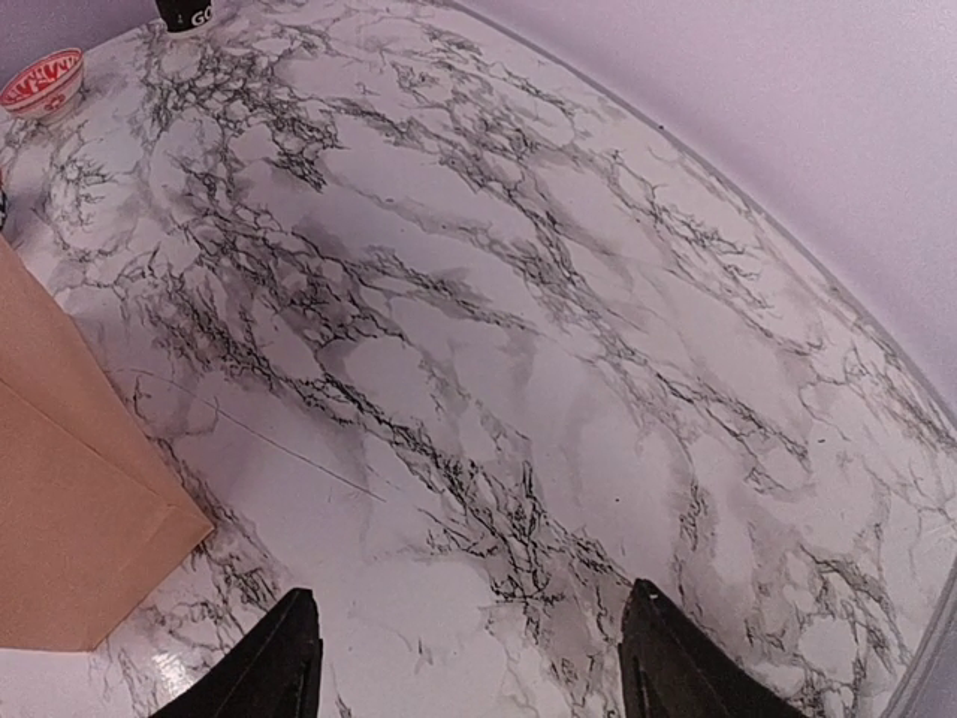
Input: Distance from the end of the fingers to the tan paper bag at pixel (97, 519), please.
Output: Right now, the tan paper bag is 157 millimeters from the gripper tips.
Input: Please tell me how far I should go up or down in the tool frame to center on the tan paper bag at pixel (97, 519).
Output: In gripper coordinates, the vertical correction needed to align with the tan paper bag at pixel (97, 519) is 38 millimeters down.
